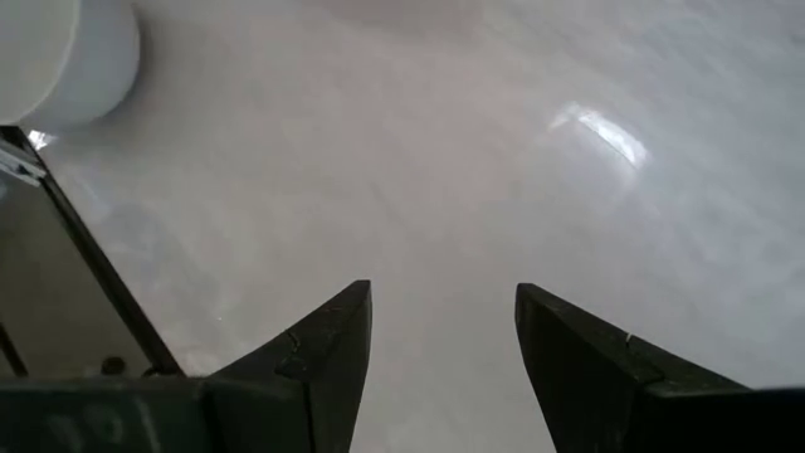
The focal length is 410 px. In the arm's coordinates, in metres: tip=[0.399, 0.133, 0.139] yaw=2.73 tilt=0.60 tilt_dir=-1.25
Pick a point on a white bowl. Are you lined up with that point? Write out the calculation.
White bowl: at (71, 73)
Where the gripper would land, going straight down: (521, 277)
Gap right in the image ≈ -0.292 m
Gap up in the image ≈ 0.140 m
Image right, in the arm's axes = (cos(yaw), sin(yaw)) = (cos(2.73), sin(2.73)) = (-0.916, 0.400)
Image up, in the arm's axes = (-sin(yaw), cos(yaw)) = (-0.400, -0.916)
Move = gap right · image right + gap up · image up = -0.292 · (-0.916, 0.400) + 0.140 · (-0.400, -0.916) = (0.211, -0.245) m
Target = tip + move = (0.399, 0.133) + (0.211, -0.245) = (0.610, -0.112) m
Distance to move = √(0.211² + (-0.245)²) = 0.323 m
Lined up (within 0.02 m)? 0.323 ≥ 0.02, so no
